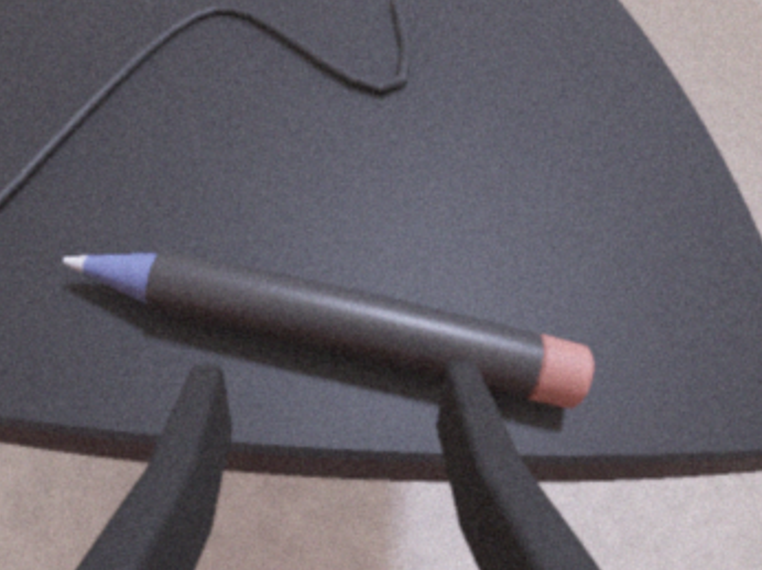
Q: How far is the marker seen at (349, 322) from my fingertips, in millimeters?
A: 25 mm
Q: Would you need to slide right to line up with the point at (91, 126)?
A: No
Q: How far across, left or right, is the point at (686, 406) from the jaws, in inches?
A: 4.3 in to the right
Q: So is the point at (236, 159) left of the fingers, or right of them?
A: Left
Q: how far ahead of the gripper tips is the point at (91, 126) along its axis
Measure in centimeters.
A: 11.1 cm
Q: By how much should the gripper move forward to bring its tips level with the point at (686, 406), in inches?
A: 0.8 in
